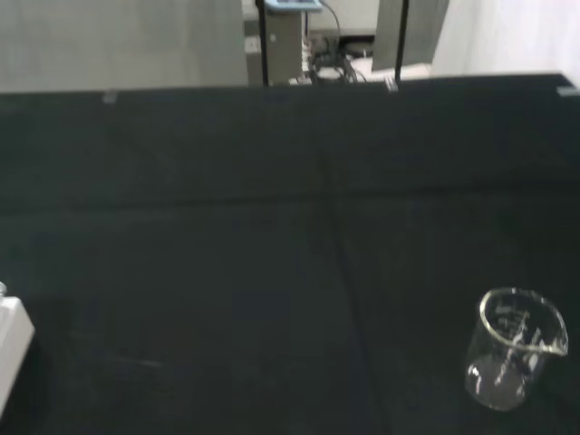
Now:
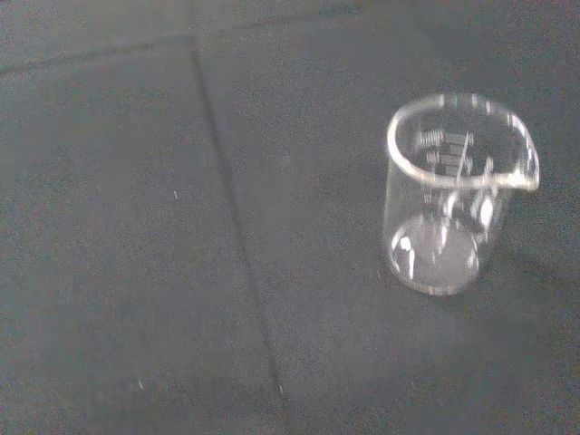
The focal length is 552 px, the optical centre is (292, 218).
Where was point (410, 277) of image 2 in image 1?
[477, 394]
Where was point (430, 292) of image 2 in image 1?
[490, 406]
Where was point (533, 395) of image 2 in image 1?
out of view
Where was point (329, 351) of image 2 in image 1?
[422, 432]
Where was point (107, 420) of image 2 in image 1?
out of view
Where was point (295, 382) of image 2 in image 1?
out of view
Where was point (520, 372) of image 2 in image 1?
out of view
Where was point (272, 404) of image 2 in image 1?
out of view
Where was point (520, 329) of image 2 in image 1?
out of view
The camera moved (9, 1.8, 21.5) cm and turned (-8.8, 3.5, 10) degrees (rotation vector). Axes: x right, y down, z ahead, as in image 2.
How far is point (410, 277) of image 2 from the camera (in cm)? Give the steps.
Same point in image 1: (477, 394)
Lens distortion: small
Corrected for the turn = (477, 394) rotated by (8.8, -3.5, -10) degrees = (454, 273)
Parallax in x = 454 − 410 = 44 px
Pixels from centre = 454 − 292 = 162 px
Depth = (focal length × move right − pixels from centre × move ahead) ÷ parallax = (552 × 9 − 162 × 21.5) ÷ 44 = (4968 − 3483) ÷ 44 = 1485 ÷ 44 = 33.8 cm
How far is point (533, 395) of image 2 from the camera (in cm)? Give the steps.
Same point in image 1: out of view, so can't triangulate
Depth by eye ≈ 30.1 cm
